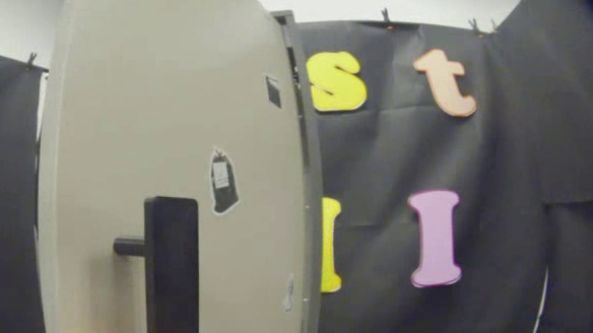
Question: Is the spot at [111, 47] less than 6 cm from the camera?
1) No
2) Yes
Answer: 1) No

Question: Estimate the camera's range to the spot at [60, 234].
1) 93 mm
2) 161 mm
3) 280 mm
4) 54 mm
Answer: 1) 93 mm

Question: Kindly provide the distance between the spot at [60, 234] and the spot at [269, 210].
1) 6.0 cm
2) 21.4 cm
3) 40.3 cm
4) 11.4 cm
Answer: 2) 21.4 cm

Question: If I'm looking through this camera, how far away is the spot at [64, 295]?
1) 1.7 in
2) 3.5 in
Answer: 2) 3.5 in

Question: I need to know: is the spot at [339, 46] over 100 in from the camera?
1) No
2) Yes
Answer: 1) No

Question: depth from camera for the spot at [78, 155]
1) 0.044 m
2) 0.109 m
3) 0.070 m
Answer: 2) 0.109 m

